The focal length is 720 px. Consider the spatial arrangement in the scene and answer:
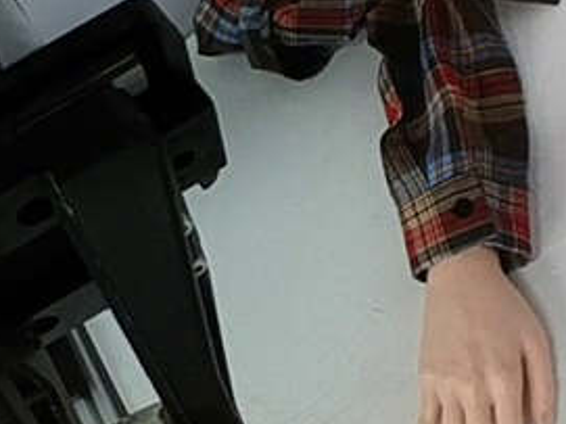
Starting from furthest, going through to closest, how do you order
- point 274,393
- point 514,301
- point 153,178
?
point 274,393, point 514,301, point 153,178

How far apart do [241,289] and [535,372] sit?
0.24m

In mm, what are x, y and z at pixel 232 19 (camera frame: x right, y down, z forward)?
(-43, -171, 624)

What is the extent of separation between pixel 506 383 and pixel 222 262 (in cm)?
25.8

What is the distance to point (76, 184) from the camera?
12.1cm

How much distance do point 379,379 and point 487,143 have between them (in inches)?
7.27

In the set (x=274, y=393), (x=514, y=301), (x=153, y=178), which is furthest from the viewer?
(x=274, y=393)

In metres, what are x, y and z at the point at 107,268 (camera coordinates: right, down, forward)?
(-0.030, 0.010, 0.120)

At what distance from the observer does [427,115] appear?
538 mm

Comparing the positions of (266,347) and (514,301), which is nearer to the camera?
(514,301)

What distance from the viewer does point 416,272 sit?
48.8 centimetres

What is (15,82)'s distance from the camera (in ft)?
0.43

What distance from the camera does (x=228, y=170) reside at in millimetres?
627

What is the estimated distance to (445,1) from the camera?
55.2cm

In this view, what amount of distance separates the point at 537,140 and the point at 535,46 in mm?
86

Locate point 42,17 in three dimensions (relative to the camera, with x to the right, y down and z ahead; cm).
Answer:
(-22.2, -18.0, 62.7)

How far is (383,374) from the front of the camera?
507 mm

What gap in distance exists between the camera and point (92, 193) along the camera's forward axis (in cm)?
12.1

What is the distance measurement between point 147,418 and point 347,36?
521mm

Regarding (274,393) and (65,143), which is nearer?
(65,143)

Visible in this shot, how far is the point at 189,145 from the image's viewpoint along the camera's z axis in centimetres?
15.8

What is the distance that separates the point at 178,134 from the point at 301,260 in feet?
1.38

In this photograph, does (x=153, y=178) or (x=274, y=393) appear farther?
(x=274, y=393)
